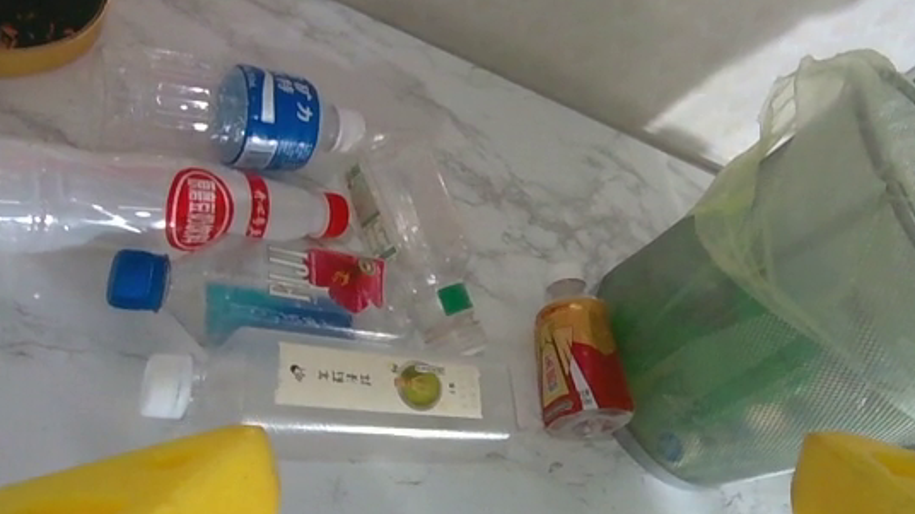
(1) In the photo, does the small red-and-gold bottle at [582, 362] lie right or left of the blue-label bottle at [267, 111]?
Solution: right
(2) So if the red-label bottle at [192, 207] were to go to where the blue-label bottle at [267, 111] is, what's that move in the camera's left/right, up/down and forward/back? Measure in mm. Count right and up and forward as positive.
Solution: +20, +62, +51
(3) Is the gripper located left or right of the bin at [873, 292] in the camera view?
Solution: left
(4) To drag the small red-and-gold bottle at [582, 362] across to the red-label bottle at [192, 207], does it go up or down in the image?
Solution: up
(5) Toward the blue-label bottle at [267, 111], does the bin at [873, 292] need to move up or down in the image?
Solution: up
